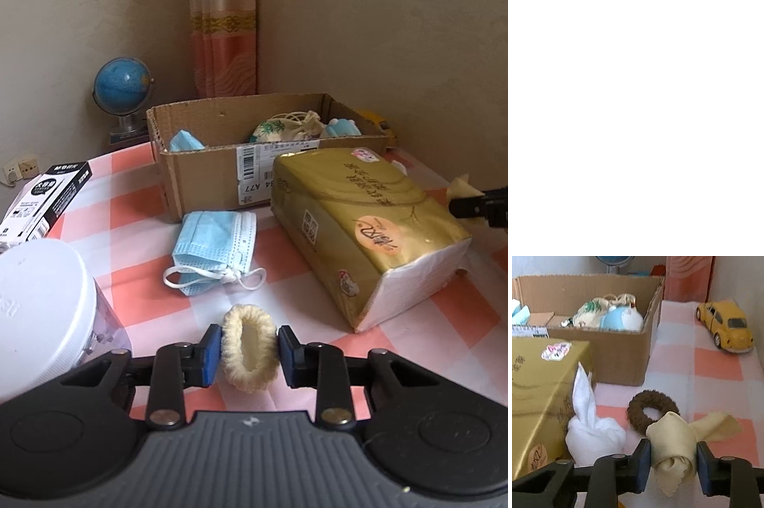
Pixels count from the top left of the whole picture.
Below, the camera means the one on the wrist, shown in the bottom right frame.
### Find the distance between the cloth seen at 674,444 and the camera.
Roughly 12.4 cm

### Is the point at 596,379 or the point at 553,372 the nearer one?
The point at 553,372

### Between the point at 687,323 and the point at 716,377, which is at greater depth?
The point at 687,323

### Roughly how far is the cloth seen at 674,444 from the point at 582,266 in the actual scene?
Roughly 123.9 cm

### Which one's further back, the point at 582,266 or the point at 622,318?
The point at 582,266

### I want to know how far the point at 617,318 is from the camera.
Roughly 23.4 cm

